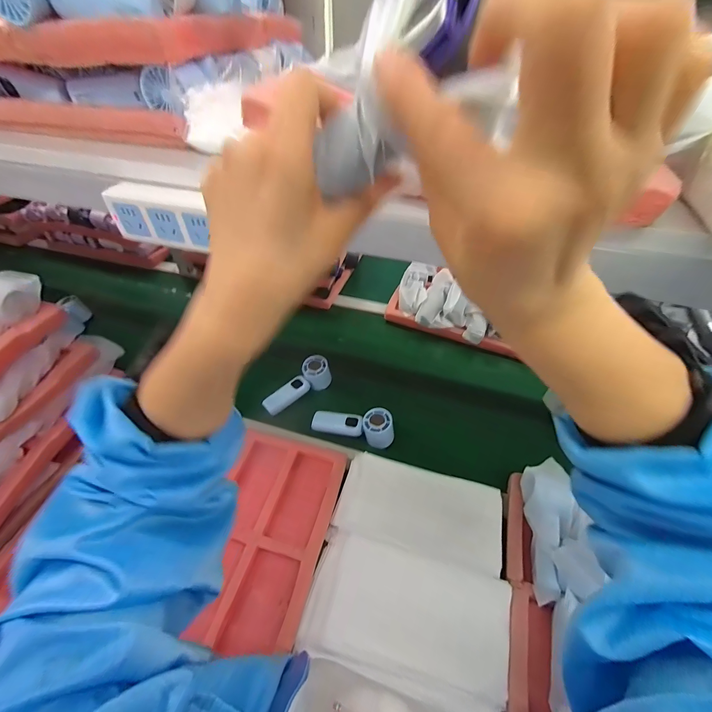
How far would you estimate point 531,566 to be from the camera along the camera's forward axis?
0.46m

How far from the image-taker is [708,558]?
16.2 centimetres

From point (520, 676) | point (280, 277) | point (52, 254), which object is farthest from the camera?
point (52, 254)

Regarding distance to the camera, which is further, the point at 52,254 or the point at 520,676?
the point at 52,254

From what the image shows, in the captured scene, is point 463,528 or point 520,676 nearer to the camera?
point 520,676

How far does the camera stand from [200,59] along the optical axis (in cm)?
36.9

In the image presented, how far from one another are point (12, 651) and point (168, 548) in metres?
0.09

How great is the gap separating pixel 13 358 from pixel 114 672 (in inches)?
19.66

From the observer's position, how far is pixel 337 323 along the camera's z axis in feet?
3.12

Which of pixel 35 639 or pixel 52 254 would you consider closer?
pixel 35 639

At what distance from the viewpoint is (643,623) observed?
17.3 cm

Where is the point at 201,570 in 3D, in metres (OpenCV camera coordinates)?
(-0.122, 0.170, 0.260)

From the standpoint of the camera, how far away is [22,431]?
0.49 m

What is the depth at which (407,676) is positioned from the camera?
0.45 m

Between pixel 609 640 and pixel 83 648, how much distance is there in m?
0.29

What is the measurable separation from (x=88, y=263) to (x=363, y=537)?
152.0 centimetres

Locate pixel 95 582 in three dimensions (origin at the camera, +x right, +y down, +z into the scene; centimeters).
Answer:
(-16.2, 14.1, 20.4)

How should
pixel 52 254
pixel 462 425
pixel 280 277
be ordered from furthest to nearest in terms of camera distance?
pixel 52 254 → pixel 462 425 → pixel 280 277

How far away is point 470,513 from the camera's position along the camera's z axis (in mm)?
499

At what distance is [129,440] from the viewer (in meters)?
0.22

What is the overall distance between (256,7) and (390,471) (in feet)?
2.42

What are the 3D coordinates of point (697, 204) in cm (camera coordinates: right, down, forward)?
(25.6, -11.4, 24.6)

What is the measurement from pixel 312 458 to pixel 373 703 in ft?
1.06
